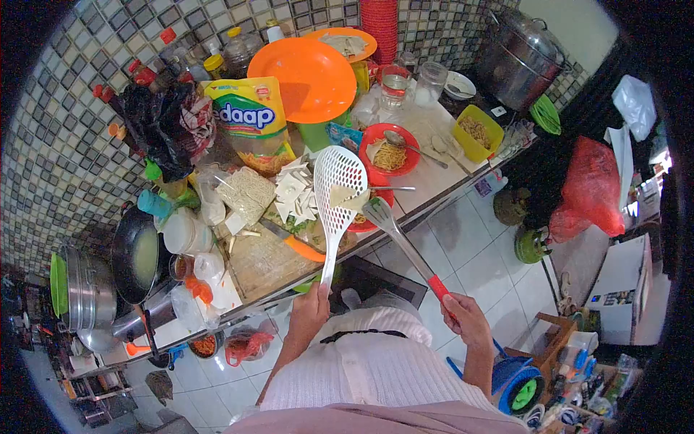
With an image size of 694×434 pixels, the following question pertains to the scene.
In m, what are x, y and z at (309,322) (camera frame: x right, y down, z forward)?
(-0.047, 0.163, 0.338)

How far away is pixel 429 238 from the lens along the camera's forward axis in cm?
141.1

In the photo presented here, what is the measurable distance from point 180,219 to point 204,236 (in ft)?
0.265

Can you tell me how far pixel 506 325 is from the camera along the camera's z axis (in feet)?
4.009

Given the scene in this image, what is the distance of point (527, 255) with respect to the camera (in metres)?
1.150

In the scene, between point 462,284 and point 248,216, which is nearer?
point 248,216

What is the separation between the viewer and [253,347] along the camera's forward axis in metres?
1.114

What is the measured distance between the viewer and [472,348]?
0.273m

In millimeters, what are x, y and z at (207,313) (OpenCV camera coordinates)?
(-323, 222, 445)

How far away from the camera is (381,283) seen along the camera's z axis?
1310mm

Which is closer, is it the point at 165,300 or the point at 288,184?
the point at 288,184

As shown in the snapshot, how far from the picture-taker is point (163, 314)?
55.8cm

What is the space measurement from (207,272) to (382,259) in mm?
1094

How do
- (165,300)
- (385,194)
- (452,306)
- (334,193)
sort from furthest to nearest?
1. (165,300)
2. (385,194)
3. (334,193)
4. (452,306)

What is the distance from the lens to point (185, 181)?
46.2 centimetres

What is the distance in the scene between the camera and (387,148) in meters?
0.510

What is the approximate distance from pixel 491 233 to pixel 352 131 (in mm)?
1445

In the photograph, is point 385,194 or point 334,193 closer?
point 334,193

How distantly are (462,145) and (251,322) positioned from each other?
1507 mm

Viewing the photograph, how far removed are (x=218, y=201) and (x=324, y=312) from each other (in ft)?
1.172

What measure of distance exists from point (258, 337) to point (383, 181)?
1205 mm

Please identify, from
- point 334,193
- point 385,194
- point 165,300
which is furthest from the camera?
point 165,300

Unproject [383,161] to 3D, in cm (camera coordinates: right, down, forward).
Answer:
(10.8, -14.8, 50.7)
